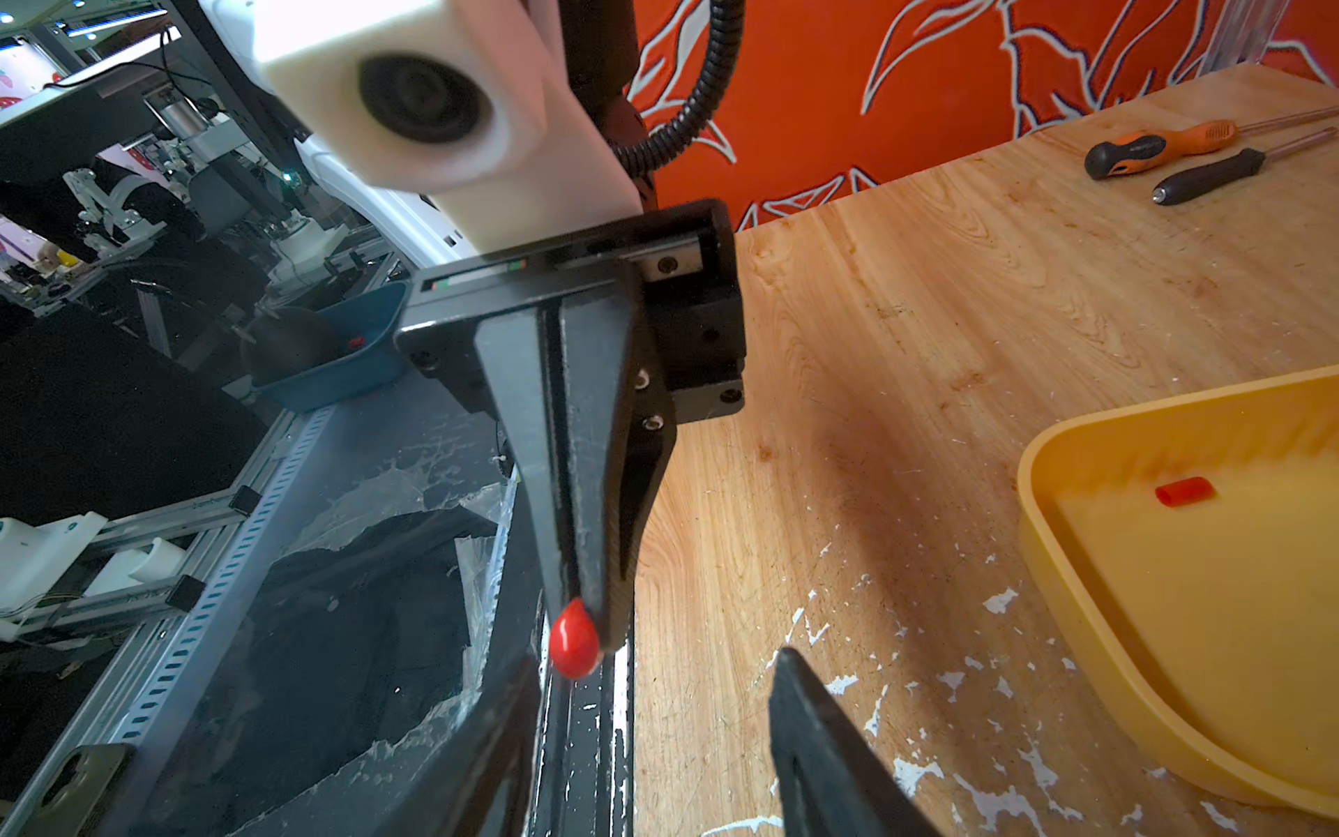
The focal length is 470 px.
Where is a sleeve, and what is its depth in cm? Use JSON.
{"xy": [574, 647], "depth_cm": 9.5}
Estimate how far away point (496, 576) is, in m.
0.40
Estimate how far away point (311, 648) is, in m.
0.42
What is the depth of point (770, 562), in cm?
33.7
